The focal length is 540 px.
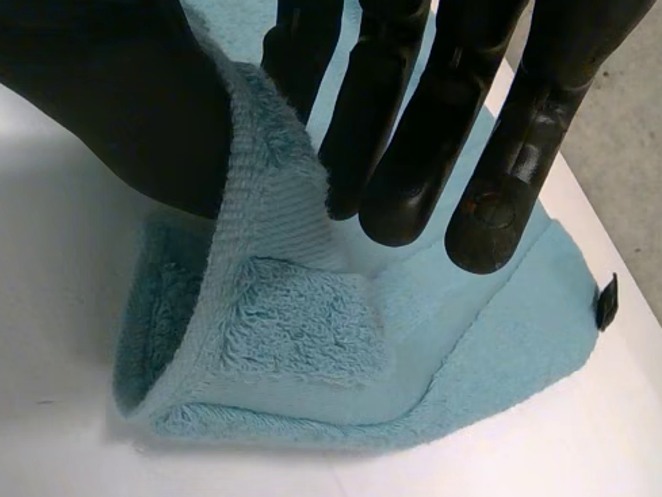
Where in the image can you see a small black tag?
(607, 301)

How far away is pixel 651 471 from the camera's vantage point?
0.367 m

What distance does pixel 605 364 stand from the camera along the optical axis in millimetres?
392

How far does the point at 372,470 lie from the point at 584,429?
190 millimetres

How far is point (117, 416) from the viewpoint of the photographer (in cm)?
12.9

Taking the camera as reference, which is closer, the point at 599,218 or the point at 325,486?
the point at 325,486

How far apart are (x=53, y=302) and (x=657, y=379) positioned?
519mm

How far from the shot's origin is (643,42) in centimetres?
55.5

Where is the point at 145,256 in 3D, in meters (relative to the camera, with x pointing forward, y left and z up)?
(0.152, 0.054, -0.002)

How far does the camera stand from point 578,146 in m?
0.610

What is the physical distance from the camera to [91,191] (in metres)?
0.151

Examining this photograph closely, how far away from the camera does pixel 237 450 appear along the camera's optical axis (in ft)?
0.486

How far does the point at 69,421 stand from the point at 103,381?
0.013 m

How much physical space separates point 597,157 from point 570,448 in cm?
41.4

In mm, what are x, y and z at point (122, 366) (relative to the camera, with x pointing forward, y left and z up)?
(134, 53, -30)

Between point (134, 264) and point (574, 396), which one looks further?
point (574, 396)

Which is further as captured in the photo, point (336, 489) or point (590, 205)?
point (590, 205)

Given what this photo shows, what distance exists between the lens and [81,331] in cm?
13.2
